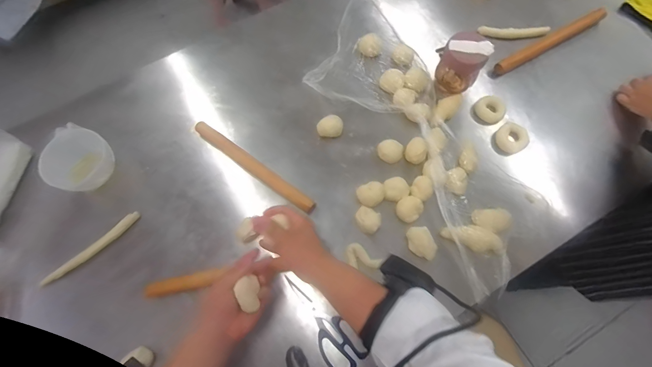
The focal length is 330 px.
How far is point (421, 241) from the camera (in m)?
0.585
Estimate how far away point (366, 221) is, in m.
0.605
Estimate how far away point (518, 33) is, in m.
0.742
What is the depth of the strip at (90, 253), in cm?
61.2
